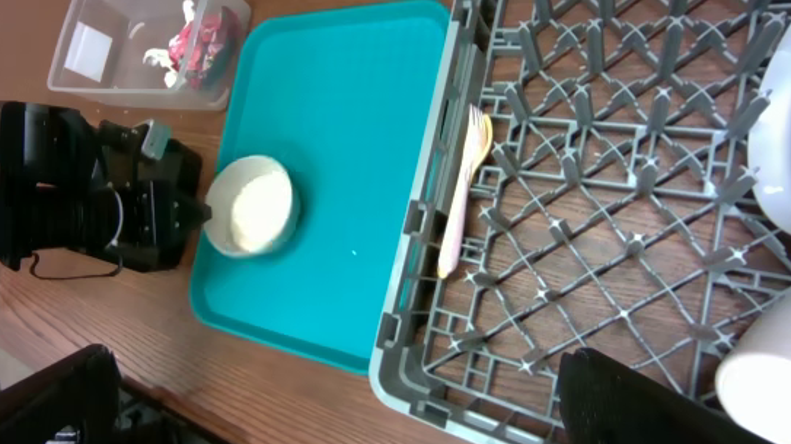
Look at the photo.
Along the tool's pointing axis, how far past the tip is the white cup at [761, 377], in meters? 0.122 m
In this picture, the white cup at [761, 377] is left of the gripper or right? right
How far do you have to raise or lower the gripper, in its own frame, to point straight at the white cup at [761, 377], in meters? down 0.124 m
